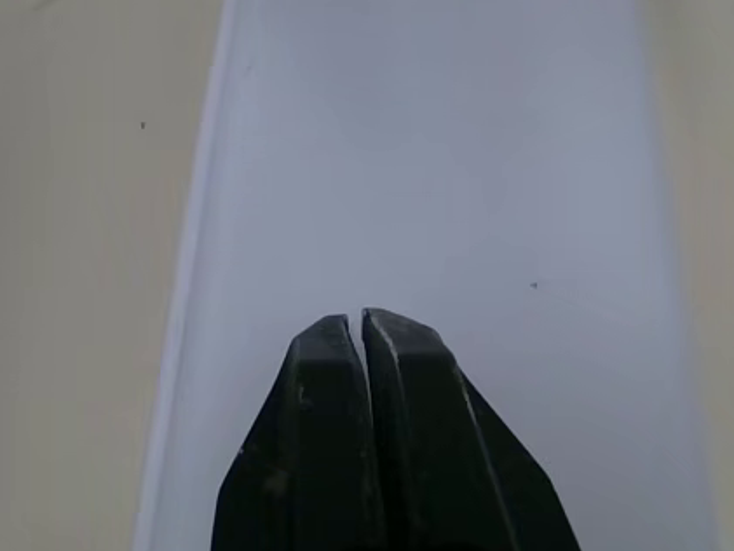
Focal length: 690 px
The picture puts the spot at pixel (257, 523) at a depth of 0.06 meters.
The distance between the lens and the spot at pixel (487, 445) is 0.07 meters.
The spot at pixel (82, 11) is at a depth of 0.17 meters.
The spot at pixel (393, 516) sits 0.06 meters from the camera.
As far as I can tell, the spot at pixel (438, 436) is 0.07 meters from the camera.
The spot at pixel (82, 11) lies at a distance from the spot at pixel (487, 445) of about 0.15 meters.
